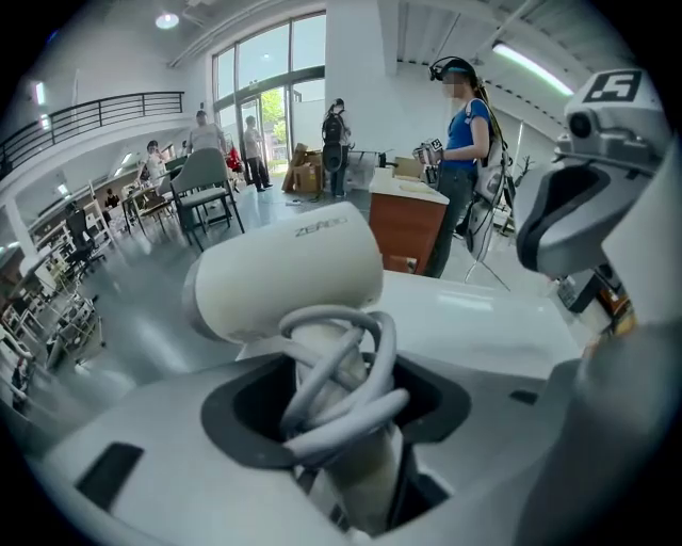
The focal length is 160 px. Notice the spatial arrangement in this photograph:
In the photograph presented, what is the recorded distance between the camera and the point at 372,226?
0.827 m

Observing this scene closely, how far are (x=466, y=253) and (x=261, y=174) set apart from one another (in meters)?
3.858

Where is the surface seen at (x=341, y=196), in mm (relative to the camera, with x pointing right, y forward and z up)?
(26, 2438, 1237)

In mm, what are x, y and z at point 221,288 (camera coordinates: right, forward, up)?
(-76, 89, -10)

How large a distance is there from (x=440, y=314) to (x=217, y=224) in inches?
84.95

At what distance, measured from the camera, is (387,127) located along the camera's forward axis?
7.427 ft

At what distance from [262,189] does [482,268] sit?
3.810m

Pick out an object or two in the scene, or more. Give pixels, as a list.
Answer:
- grey cord [342, 367]

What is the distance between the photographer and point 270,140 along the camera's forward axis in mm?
2971

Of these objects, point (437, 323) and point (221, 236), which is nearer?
point (437, 323)

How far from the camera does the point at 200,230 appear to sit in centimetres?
144.9

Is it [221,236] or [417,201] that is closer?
[417,201]

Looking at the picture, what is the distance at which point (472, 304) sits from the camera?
30.8 centimetres

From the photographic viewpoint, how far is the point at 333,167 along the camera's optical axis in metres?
2.160

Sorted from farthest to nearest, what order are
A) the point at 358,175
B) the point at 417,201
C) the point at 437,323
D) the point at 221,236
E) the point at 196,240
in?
the point at 358,175 > the point at 221,236 > the point at 196,240 > the point at 417,201 > the point at 437,323

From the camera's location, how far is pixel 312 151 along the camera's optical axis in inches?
102.00

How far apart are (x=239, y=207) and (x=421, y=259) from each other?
8.128ft

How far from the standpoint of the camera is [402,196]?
697mm
